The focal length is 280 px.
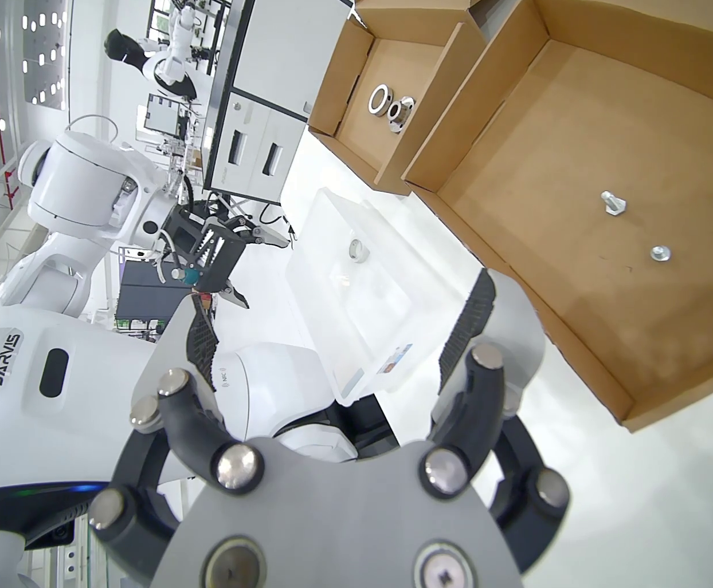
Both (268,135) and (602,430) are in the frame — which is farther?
(268,135)

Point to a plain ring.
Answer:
(382,97)

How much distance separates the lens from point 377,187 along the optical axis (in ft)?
1.273

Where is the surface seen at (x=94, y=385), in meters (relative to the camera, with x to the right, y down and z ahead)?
(-0.348, 0.122, 0.339)

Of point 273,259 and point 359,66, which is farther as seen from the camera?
point 273,259

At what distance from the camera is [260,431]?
47.4cm

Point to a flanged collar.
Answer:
(401, 111)

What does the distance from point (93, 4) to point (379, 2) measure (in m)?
6.380

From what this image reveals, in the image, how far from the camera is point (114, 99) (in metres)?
4.187

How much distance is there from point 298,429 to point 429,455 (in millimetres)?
524

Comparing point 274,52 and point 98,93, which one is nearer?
point 274,52

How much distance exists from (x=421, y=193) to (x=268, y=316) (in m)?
2.463

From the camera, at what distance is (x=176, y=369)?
3.18 inches

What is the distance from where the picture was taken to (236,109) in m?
0.809

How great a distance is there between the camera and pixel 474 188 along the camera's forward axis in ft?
1.101

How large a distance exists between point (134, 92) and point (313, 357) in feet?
21.068

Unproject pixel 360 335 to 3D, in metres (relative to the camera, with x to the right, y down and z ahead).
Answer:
(0.002, 0.076, 0.503)

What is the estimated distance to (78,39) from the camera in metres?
3.521

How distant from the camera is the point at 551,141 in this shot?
27.0 centimetres
